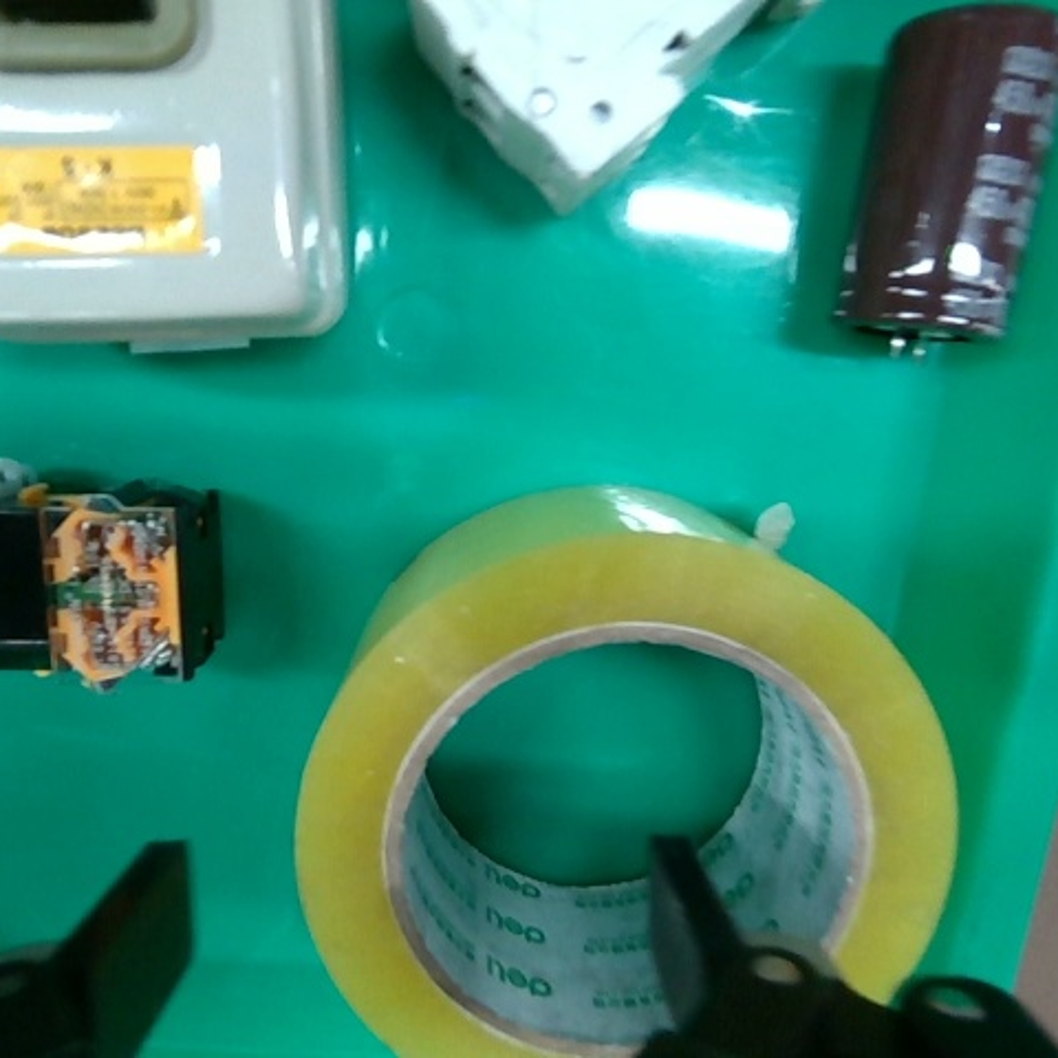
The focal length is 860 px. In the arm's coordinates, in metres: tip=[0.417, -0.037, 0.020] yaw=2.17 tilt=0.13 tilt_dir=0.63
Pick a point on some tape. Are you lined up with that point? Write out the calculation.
Tape: at (461, 957)
Where the gripper would land: (422, 861)
Offset right in the picture ≈ 0.008 m
Offset up in the picture ≈ -0.013 m
Picture right, in the arm's axes = (cos(yaw), sin(yaw)) = (cos(2.17), sin(2.17)) = (-0.564, 0.826)
Picture up, in the arm's axes = (-sin(yaw), cos(yaw)) = (-0.826, -0.564)
Move = offset right * picture right + offset up * picture up = 0.008 * (-0.564, 0.826) + (-0.013) * (-0.826, -0.564) = (0.006, 0.014) m
Target = tip + move = (0.417, -0.037) + (0.006, 0.014) = (0.423, -0.023) m
Length of the move = sqrt(0.006^2 + 0.014^2) = 0.015 m
Lined up (within 0.02 m)? 0.015 < 0.02, so yes
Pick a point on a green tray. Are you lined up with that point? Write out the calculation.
Green tray: at (521, 351)
Where the gripper would land: (422, 861)
Offset right in the picture ≈ 0.022 m
Offset up in the picture ≈ 0.095 m
Picture right, in the arm's axes = (cos(yaw), sin(yaw)) = (cos(2.17), sin(2.17)) = (-0.564, 0.826)
Picture up, in the arm's axes = (-sin(yaw), cos(yaw)) = (-0.826, -0.564)
Move = offset right * picture right + offset up * picture up = 0.022 * (-0.564, 0.826) + 0.095 * (-0.826, -0.564) = (-0.091, -0.035) m
Target = tip + move = (0.417, -0.037) + (-0.091, -0.035) = (0.326, -0.072) m
Length of the move = sqrt((-0.091)^2 + (-0.035)^2) = 0.097 m
Lined up (within 0.02 m)? 0.097 >= 0.02, so no
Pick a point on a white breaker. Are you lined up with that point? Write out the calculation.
White breaker: at (120, 166)
Where the gripper would land: (422, 861)
Offset right in the picture ≈ -0.037 m
Offset up in the picture ≈ 0.122 m
Picture right, in the arm's axes = (cos(yaw), sin(yaw)) = (cos(2.17), sin(2.17)) = (-0.564, 0.826)
Picture up, in the arm's axes = (-sin(yaw), cos(yaw)) = (-0.826, -0.564)
Move = offset right * picture right + offset up * picture up = -0.037 * (-0.564, 0.826) + 0.122 * (-0.826, -0.564) = (-0.080, -0.099) m
Target = tip + move = (0.417, -0.037) + (-0.080, -0.099) = (0.337, -0.136) m
Length of the move = sqrt((-0.080)^2 + (-0.099)^2) = 0.127 m
Lined up (within 0.02 m)? 0.127 >= 0.02, so no
